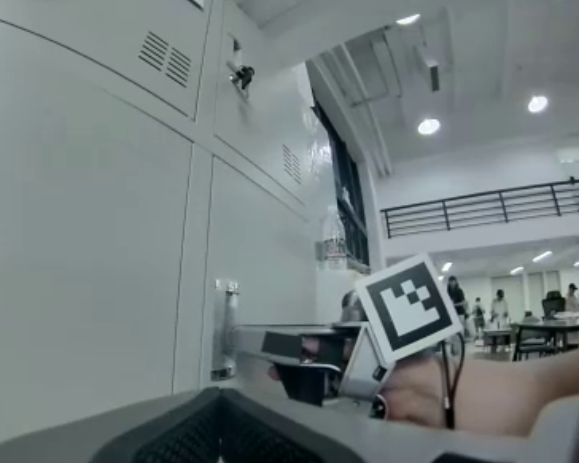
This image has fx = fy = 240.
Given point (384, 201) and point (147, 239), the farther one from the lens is point (384, 201).
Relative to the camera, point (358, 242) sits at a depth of 5000mm.
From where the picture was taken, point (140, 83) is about 195mm away.
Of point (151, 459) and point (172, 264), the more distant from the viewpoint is point (172, 264).
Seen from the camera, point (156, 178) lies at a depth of 194mm.
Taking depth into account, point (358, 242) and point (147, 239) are 5061mm apart.
